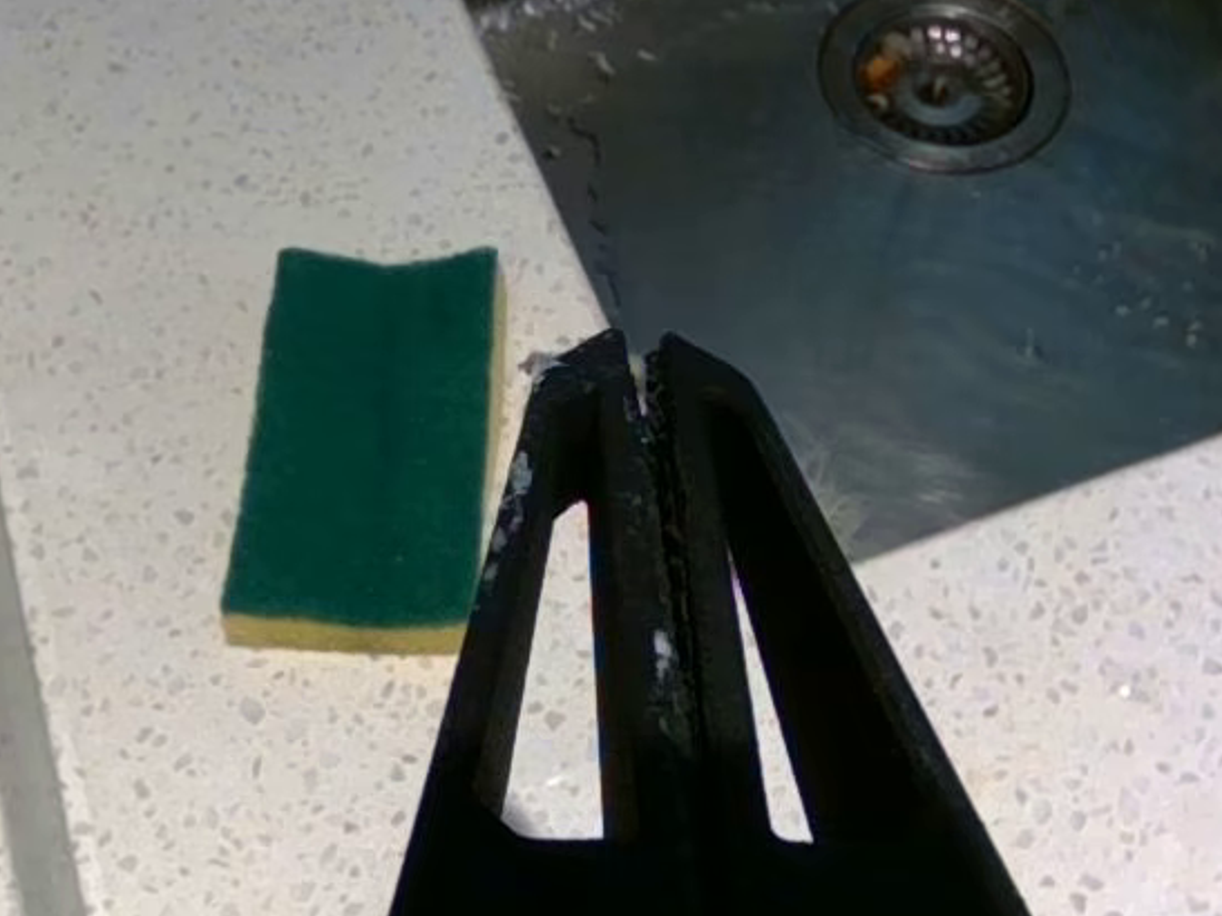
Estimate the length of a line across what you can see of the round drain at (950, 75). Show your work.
Physical size ~ 11.8 cm
Endpoints: (820, 75), (1066, 75)
Apparent size = 1066 - 820 = 246 px
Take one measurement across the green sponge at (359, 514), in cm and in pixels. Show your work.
Physical size ~ 9.1 cm
Endpoints: (340, 649), (395, 267)
Apparent size = sqrt((395 - 340)**2 + (649 - 267)**2) = 386 px
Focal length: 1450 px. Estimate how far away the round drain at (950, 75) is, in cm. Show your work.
Distance = focal length * physical size / apparent size = 1450 * 11.8 / 246 = 69.6 cm
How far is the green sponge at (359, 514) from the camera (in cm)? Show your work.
Distance = focal length * physical size / apparent size = 1450 * 9.1 / 386 = 34.2 cm
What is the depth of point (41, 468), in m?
0.342
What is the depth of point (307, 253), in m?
0.343
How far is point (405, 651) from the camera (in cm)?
32.0
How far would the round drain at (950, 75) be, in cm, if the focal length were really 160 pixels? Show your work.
Distance = focal length * physical size / apparent size = 160 * 11.8 / 246 = 7.7 cm
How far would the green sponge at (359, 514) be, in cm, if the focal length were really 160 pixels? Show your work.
Distance = focal length * physical size / apparent size = 160 * 9.1 / 386 = 3.8 cm
